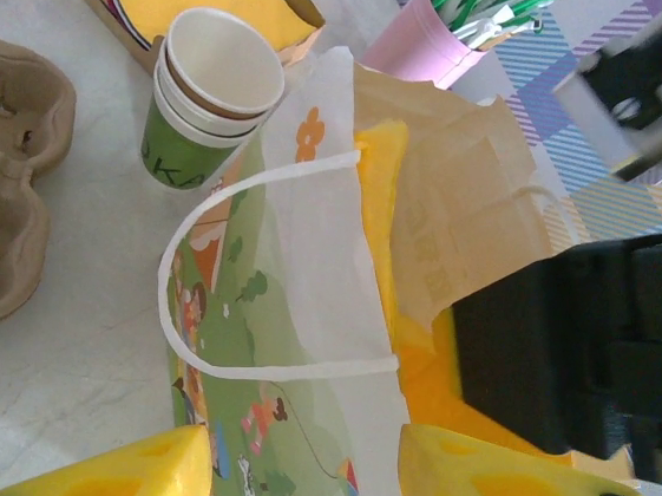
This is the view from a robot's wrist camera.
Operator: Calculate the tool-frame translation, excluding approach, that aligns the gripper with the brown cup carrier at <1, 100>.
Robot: The gripper should go 23.3 centimeters to the left and 3.7 centimeters up.
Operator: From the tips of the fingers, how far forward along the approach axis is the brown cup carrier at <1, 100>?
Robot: About 31.4 centimeters.
